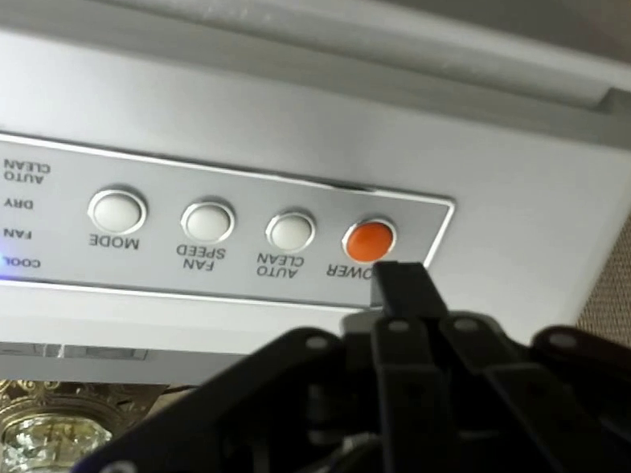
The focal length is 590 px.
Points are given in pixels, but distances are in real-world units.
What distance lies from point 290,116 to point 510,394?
9.3 centimetres

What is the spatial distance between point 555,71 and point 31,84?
5.81 inches

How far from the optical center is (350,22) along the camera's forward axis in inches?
6.19

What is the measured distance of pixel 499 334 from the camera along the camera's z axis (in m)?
0.128

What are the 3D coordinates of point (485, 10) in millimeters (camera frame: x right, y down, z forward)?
(49, -65, 171)

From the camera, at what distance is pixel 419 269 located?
162 mm

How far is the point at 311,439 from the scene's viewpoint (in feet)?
0.407

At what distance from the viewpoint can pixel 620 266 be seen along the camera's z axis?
608 mm

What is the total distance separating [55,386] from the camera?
1.961 feet

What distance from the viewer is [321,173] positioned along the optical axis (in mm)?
172

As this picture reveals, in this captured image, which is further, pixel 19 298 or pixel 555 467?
pixel 19 298

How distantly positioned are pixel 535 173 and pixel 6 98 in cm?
15.2

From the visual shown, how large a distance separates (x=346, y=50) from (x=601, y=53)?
80 mm

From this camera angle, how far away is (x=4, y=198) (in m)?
0.154

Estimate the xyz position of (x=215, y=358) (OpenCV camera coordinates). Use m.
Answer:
(-0.045, 0.055, 0.267)

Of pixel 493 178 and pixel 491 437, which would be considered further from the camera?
pixel 493 178

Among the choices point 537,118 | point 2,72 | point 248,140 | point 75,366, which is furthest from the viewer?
point 75,366

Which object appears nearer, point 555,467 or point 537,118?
point 555,467

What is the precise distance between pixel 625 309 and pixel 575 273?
43.5 cm

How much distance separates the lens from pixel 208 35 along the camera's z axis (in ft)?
0.498

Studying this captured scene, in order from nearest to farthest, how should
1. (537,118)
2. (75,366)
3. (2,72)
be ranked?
(2,72) < (537,118) < (75,366)

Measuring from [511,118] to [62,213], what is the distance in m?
0.134

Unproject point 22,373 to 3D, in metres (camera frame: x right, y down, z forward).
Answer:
(-0.140, 0.066, 0.280)
